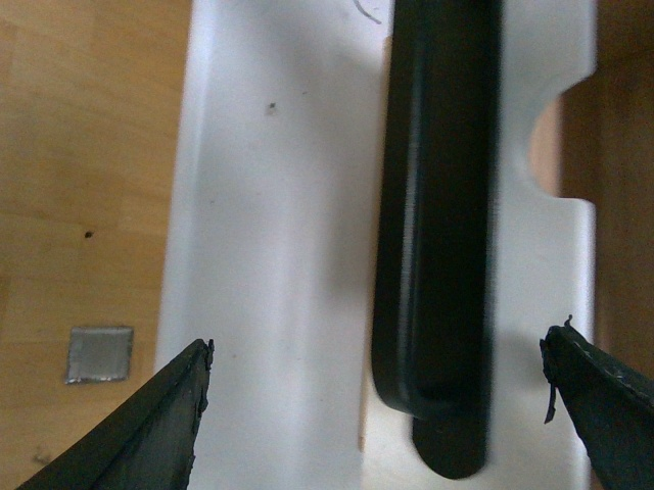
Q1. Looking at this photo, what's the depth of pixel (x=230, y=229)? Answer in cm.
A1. 26.2 centimeters

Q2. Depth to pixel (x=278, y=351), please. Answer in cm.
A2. 27.9 centimeters

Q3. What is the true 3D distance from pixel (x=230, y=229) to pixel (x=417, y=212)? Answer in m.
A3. 0.172 meters

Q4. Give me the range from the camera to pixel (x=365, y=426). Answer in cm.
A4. 15.6 centimeters

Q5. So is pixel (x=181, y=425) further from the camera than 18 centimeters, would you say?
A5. no

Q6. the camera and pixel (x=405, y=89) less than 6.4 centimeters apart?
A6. no

